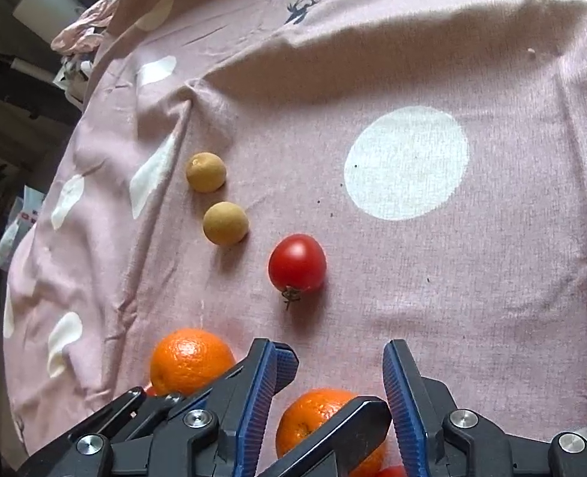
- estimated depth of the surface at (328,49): 21.0 centimeters
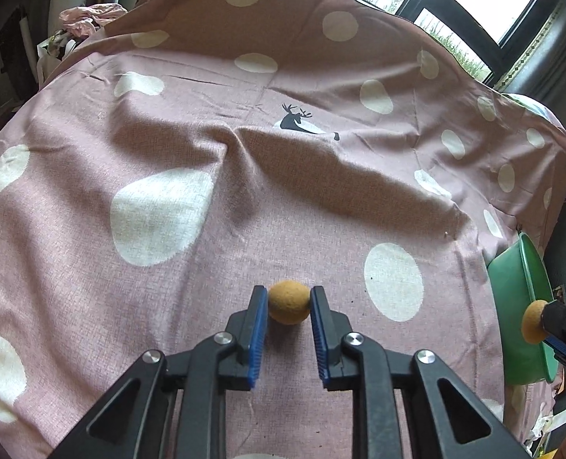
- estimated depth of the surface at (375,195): 19.4 centimeters
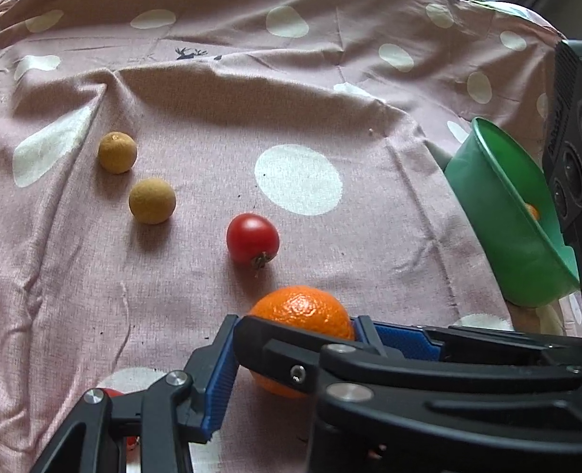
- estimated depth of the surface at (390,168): 23.2 centimeters
